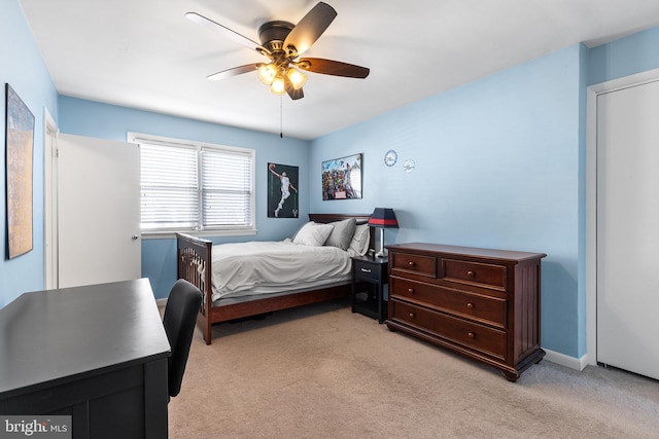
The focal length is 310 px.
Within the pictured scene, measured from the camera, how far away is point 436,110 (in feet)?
10.7

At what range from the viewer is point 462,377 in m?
2.22

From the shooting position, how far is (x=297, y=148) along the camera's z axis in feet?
16.9

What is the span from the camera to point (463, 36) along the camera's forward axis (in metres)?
2.20

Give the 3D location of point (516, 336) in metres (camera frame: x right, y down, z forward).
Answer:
(1.33, 0.84, 2.18)

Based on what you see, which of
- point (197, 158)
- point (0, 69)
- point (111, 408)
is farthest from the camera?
point (197, 158)

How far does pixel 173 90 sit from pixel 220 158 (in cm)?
134

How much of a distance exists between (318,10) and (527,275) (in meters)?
2.28

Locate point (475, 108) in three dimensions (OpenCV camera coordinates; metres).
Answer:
(1.40, -1.07, 2.95)

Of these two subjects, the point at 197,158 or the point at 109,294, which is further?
the point at 197,158

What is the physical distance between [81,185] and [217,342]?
219 cm

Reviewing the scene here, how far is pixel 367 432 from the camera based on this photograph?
5.46ft

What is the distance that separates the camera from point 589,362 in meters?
2.42

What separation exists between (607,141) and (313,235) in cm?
308

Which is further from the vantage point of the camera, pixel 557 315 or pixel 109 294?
pixel 557 315

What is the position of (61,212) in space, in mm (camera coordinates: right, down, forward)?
(-2702, -73, 3082)

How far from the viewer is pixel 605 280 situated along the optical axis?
93.4 inches

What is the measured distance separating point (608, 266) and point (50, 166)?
5.01m

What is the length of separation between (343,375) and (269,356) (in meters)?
0.67

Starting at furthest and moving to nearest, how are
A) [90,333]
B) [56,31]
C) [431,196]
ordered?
[431,196] → [56,31] → [90,333]

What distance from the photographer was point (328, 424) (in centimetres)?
173

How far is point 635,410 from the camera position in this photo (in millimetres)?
1839

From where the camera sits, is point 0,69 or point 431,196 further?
point 431,196
